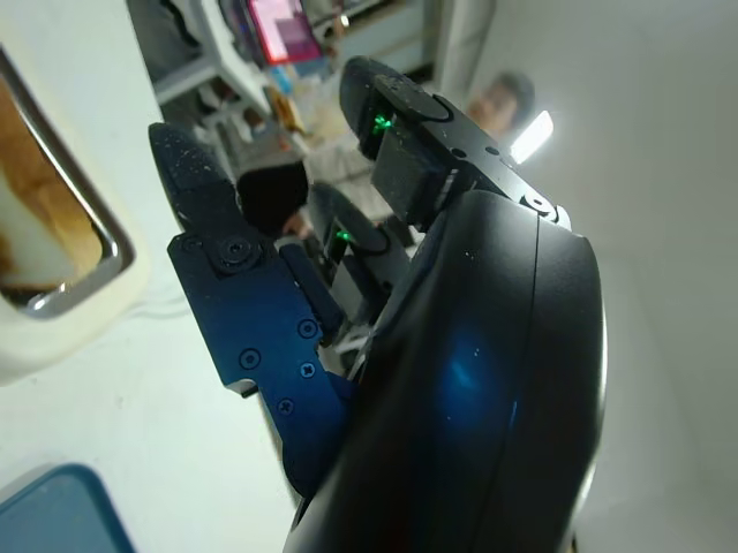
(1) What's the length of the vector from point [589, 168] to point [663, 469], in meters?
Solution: 2.555 m
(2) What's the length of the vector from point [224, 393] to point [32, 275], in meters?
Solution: 0.385 m
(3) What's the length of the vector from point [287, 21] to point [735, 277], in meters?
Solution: 3.188 m
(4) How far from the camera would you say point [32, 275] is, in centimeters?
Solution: 15.8 cm
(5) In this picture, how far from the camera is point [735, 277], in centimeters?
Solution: 227.7 cm
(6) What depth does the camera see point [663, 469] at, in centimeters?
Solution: 270.7 cm
